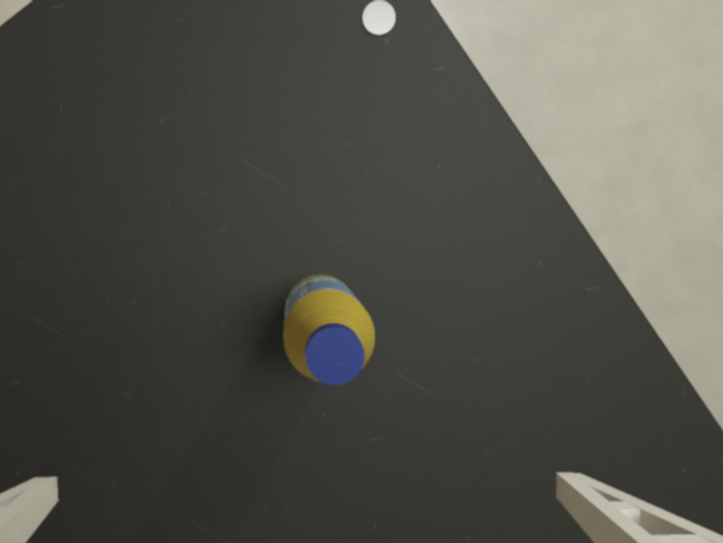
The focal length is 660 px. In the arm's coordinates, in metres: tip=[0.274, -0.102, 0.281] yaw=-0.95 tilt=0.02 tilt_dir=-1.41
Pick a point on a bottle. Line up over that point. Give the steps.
Bottle: pixel (330, 339)
Spot straight below the gripper: (295, 319)
Error right in the picture ≈ 0.017 m
Error up in the picture ≈ -0.004 m
Picture right, in the arm's axes = (cos(yaw), sin(yaw)) = (cos(-0.95), sin(-0.95)) = (0.582, -0.813)
Picture up, in the arm's axes = (-sin(yaw), cos(yaw)) = (0.813, 0.582)
Move = error right × picture right + error up × picture up = 0.017 × (0.582, -0.813) + (-0.004) × (0.813, 0.582) = (0.007, -0.016) m
Goal = tip + move = (0.274, -0.102) + (0.007, -0.016) = (0.281, -0.118) m
Length of the move = √(0.007² + (-0.016)²) = 0.017 m
Lined up to begin with (within 0.02 m)? 0.017 < 0.02, so yes
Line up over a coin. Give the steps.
Coin: pixel (378, 17)
Spot straight below the gripper: (295, 319)
Error right in the picture ≈ 0.064 m
Error up in the picture ≈ 0.201 m
Picture right, in the arm's axes = (cos(yaw), sin(yaw)) = (cos(-0.95), sin(-0.95)) = (0.582, -0.813)
Picture up, in the arm's axes = (-sin(yaw), cos(yaw)) = (0.813, 0.582)
Move = error right × picture right + error up × picture up = 0.064 × (0.582, -0.813) + 0.201 × (0.813, 0.582) = (0.201, 0.065) m
Goal = tip + move = (0.274, -0.102) + (0.201, 0.065) = (0.475, -0.037) m
Length of the move = √(0.201² + 0.065²) = 0.211 m
Lined up to begin with (within 0.02 m)? 0.211 ≥ 0.02, so no
